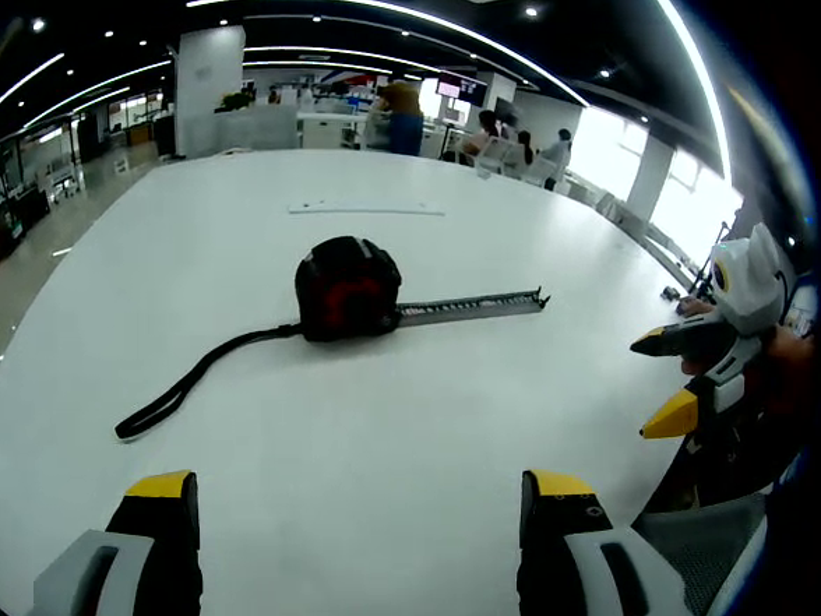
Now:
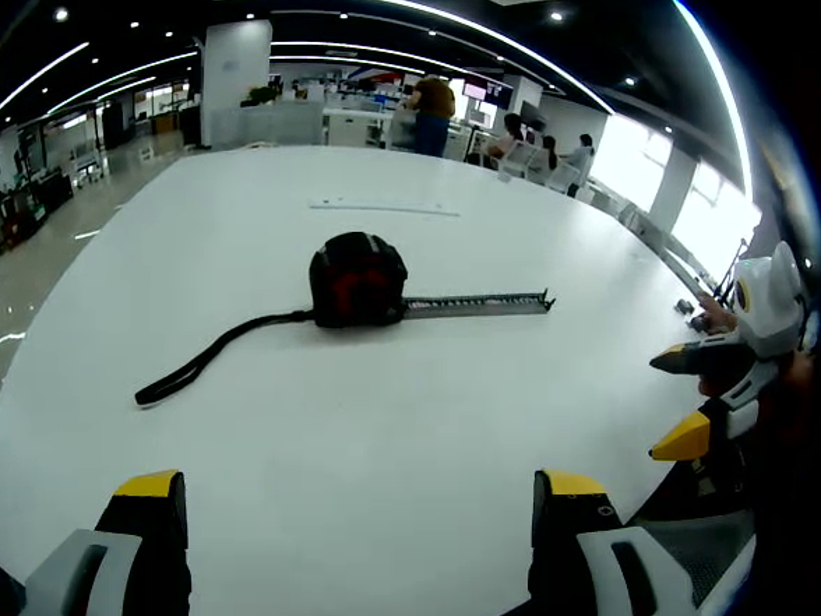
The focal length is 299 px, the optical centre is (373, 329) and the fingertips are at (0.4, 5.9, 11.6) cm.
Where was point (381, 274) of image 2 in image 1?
[375, 282]
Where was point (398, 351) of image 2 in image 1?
[392, 359]
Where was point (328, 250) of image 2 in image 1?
[316, 258]
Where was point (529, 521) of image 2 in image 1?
[518, 522]
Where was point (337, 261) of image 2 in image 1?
[326, 270]
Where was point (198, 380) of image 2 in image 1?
[184, 405]
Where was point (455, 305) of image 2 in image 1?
[450, 309]
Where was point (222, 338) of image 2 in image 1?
[206, 359]
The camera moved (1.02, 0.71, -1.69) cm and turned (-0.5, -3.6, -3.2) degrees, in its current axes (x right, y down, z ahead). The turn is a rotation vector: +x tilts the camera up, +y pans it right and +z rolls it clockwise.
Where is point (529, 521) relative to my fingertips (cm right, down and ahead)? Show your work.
In image 1: (518, 522)
Lens distortion: too large to triangulate
Depth by eye ≈ 17.1 cm
Right of the camera ≈ 12.1 cm
Down from the camera ≈ 14.7 cm
From the fingertips = (right, down, depth) − fingertips = (12.1, 14.7, 17.1) − (0.4, 5.9, 11.6) = (11.7, 8.8, 5.5) cm
Between the fingers? no
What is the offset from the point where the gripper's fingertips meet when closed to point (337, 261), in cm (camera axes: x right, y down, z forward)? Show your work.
In image 1: (326, 270)
Lens distortion: small
Without the rotation = (326, 270) rotated by (0.5, 3.6, 3.2) degrees = (348, 266)
Parallax in x = 348 − 337 = 11 px
Pixels from centre = 348 − 373 = -25 px
Depth = (focal length × move right − pixels from centre × move ahead) ÷ parallax = (299 × 1.02 − (-25) × (-1.69)) ÷ 11 = (304.98 − 42.25) ÷ 11 = 262.73 ÷ 11 = 23.9 cm
Right of the camera ≈ -2.9 cm
Down from the camera ≈ -5.6 cm
From the fingertips = (right, down, depth) − fingertips = (-2.9, -5.6, 23.9) − (0.4, 5.9, 11.6) = (-3.3, -11.5, 12.3) cm
Between the fingers? no
